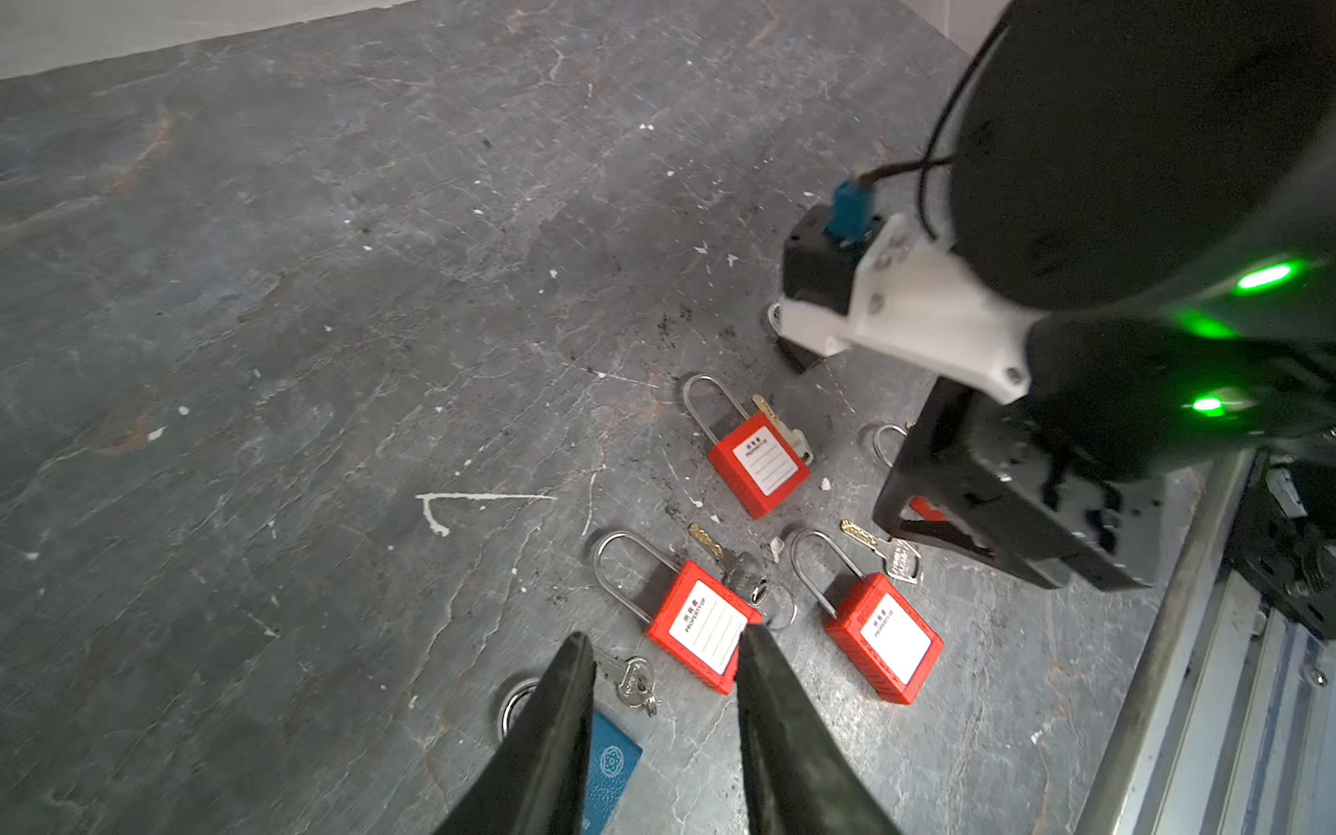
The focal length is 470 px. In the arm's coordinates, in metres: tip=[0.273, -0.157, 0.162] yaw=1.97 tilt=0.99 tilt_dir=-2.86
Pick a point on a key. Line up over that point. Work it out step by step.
Key: pixel (795, 436)
Where the gripper would land: (607, 673)
Error right in the picture ≈ 0.113 m
Error up in the picture ≈ 0.122 m
Picture right, in the arm's axes = (cos(yaw), sin(yaw)) = (cos(1.97), sin(1.97)) = (-0.389, 0.921)
Picture up, in the arm's axes = (-sin(yaw), cos(yaw)) = (-0.921, -0.389)
Move = error right * picture right + error up * picture up = 0.113 * (-0.389, 0.921) + 0.122 * (-0.921, -0.389) = (-0.156, 0.057) m
Target = tip + move = (0.273, -0.157) + (-0.156, 0.057) = (0.117, -0.100) m
Length of the move = sqrt((-0.156)^2 + 0.057^2) = 0.166 m
Lined up already (within 0.02 m)? 0.166 >= 0.02, so no
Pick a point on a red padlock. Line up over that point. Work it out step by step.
Red padlock: pixel (762, 471)
Where the gripper would land: (607, 673)
Error right in the picture ≈ 0.081 m
Error up in the picture ≈ 0.092 m
Picture right, in the arm's axes = (cos(yaw), sin(yaw)) = (cos(1.97), sin(1.97)) = (-0.389, 0.921)
Picture up, in the arm's axes = (-sin(yaw), cos(yaw)) = (-0.921, -0.389)
Move = error right * picture right + error up * picture up = 0.081 * (-0.389, 0.921) + 0.092 * (-0.921, -0.389) = (-0.116, 0.039) m
Target = tip + move = (0.273, -0.157) + (-0.116, 0.039) = (0.157, -0.118) m
Length of the move = sqrt((-0.116)^2 + 0.039^2) = 0.122 m
Lined up already (within 0.02 m)? 0.122 >= 0.02, so no
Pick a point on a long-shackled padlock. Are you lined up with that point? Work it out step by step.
Long-shackled padlock: pixel (879, 630)
Where the gripper would land: (607, 673)
Error right in the picture ≈ 0.137 m
Error up in the picture ≈ 0.016 m
Picture right, in the arm's axes = (cos(yaw), sin(yaw)) = (cos(1.97), sin(1.97)) = (-0.389, 0.921)
Picture up, in the arm's axes = (-sin(yaw), cos(yaw)) = (-0.921, -0.389)
Move = error right * picture right + error up * picture up = 0.137 * (-0.389, 0.921) + 0.016 * (-0.921, -0.389) = (-0.068, 0.120) m
Target = tip + move = (0.273, -0.157) + (-0.068, 0.120) = (0.205, -0.037) m
Length of the move = sqrt((-0.068)^2 + 0.120^2) = 0.138 m
Lined up (within 0.02 m)? 0.138 >= 0.02, so no
